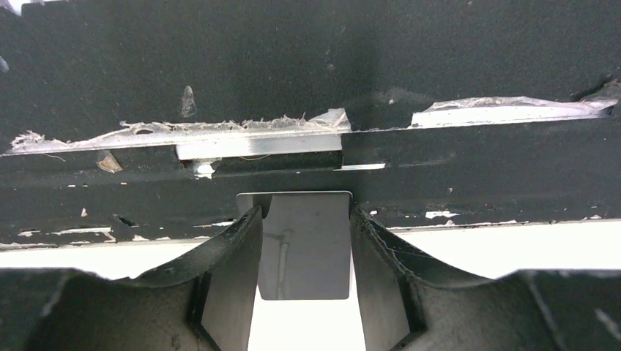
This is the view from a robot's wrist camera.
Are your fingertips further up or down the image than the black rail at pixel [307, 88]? down
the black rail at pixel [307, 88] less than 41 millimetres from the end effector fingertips no
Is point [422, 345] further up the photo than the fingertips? no
